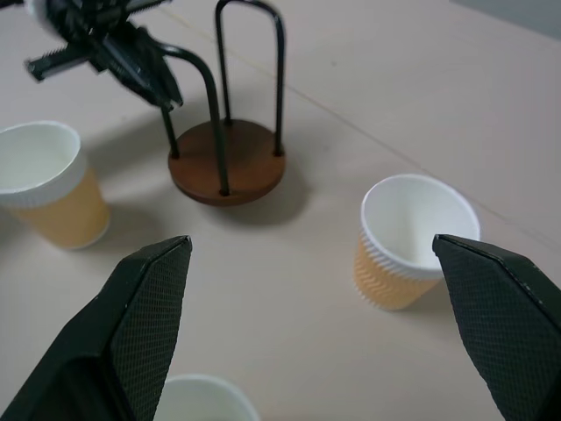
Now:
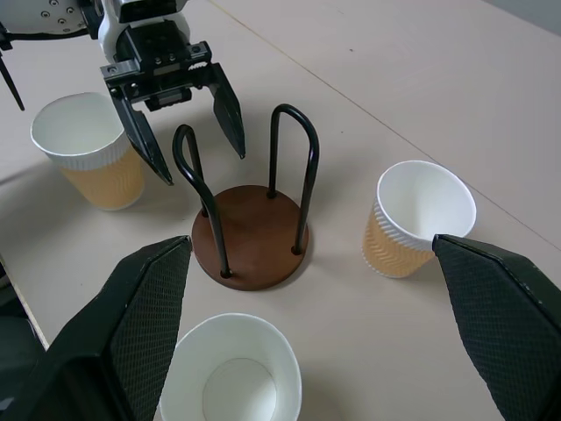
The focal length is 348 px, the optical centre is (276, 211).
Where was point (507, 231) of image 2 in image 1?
[517, 250]
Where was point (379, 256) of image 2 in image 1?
[371, 287]
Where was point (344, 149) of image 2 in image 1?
[331, 168]
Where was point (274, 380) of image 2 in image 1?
out of view
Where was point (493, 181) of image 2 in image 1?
[496, 194]
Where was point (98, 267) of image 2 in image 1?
[57, 313]
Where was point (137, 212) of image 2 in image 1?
[104, 248]
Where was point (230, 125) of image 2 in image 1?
moved
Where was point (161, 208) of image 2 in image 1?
[131, 242]
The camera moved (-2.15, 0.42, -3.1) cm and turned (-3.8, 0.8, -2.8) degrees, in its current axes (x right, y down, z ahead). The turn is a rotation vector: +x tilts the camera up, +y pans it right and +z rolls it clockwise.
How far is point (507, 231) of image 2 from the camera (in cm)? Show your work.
Same point in image 1: (517, 250)
Lens distortion: small
With the camera's turn undone = (517, 250) rotated by (3.8, -0.8, 2.8) degrees = (507, 238)
Parallax in y = 238 - 231 = 7 px, too small to triangulate
Depth by eye ≈ 34.1 cm
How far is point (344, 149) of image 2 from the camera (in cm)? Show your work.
Same point in image 1: (331, 168)
Lens distortion: small
With the camera's turn undone = (331, 168) rotated by (3.8, -0.8, 2.8) degrees = (329, 147)
Parallax in x = 329 - 344 = -15 px
Pixels from centre = 329 - 276 = 53 px
Depth = (focal length * move right - pixels from centre * move ahead) / parallax = (348 * (-2.15) - 53 * (-3.1)) / (-15) = (-748.2 - (-164.3)) / (-15) = -583.9 / (-15) = 38.9 cm
